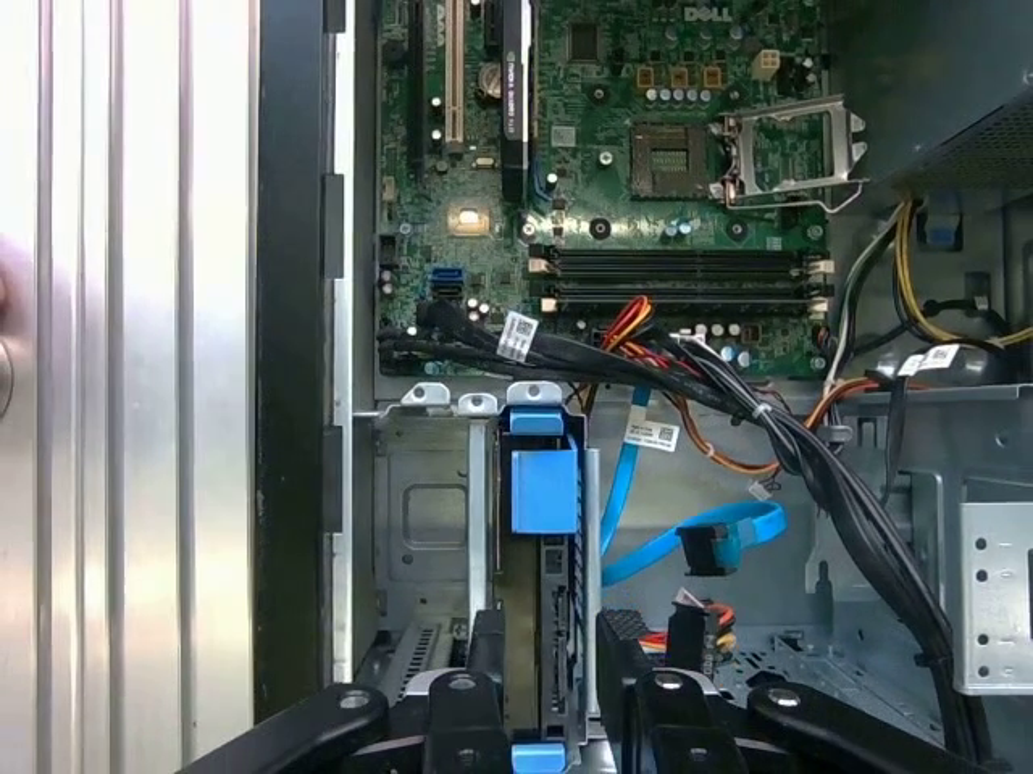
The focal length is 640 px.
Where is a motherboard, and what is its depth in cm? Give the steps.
Position in the image: (565, 178)
Edges: (380, 188), (791, 188)
Span in the image = 791 - 380 = 411 px
Physical span ~ 21.7 cm
Distance = focal length * physical span / span in the image = 640 * 21.7 / 411 = 33.8 cm
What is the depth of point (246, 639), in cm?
35.7
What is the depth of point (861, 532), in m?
0.24
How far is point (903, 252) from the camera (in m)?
0.33
